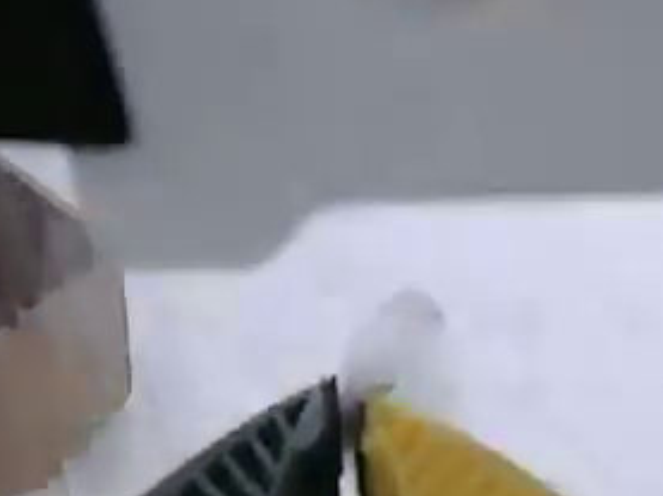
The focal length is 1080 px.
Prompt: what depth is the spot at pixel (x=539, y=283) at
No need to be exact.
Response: 35 centimetres

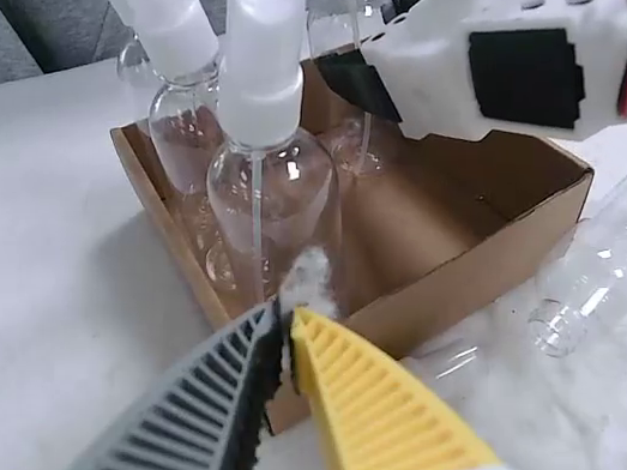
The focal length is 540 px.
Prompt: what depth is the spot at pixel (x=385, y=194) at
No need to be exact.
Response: 31 centimetres

